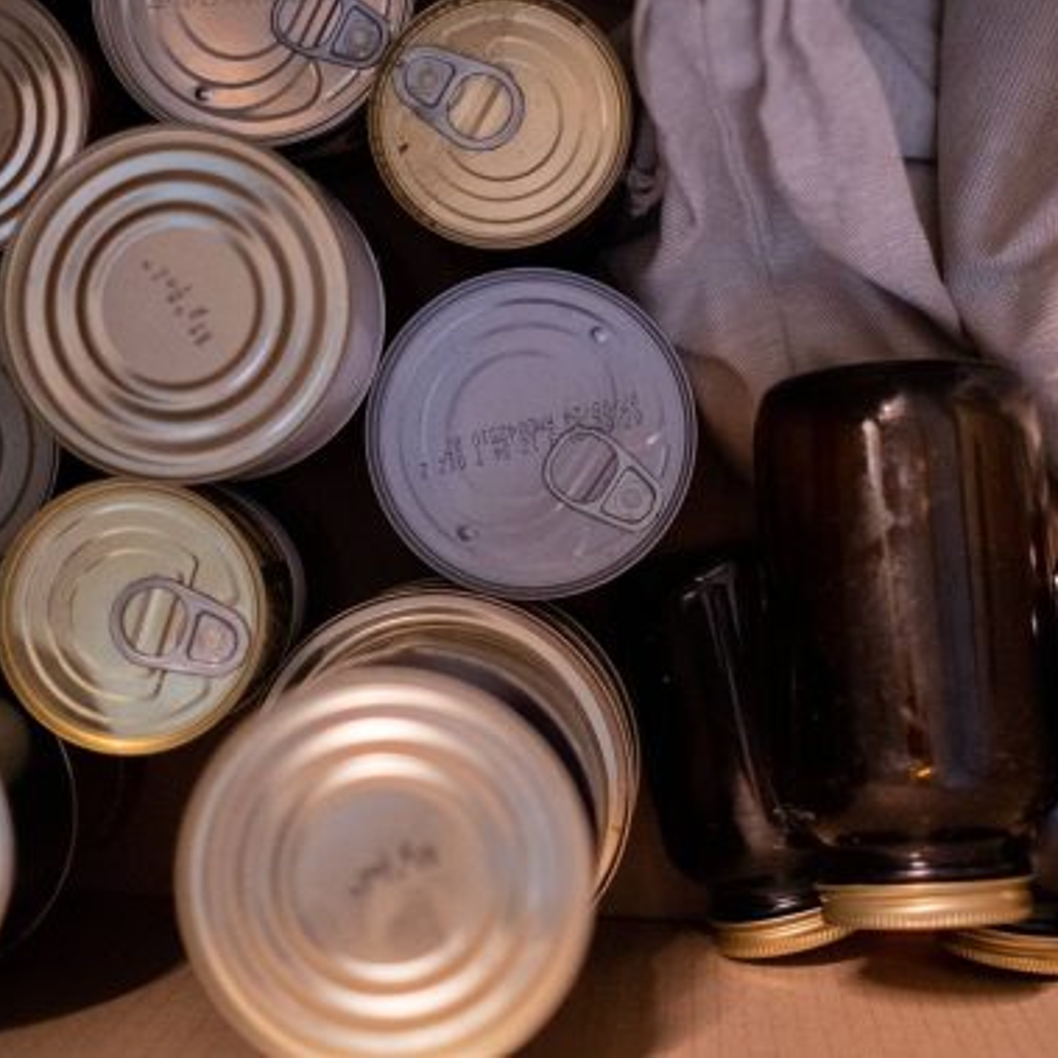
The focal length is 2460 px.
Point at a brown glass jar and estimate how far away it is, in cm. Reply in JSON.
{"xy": [908, 635], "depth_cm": 60.6}
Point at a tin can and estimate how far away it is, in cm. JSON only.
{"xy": [188, 308], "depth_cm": 60.5}
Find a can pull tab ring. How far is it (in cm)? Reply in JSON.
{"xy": [177, 629], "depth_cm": 62.5}
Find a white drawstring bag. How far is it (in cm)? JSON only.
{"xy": [791, 96], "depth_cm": 62.9}
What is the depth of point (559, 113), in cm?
64.2
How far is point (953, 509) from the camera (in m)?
0.609
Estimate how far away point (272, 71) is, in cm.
65.2
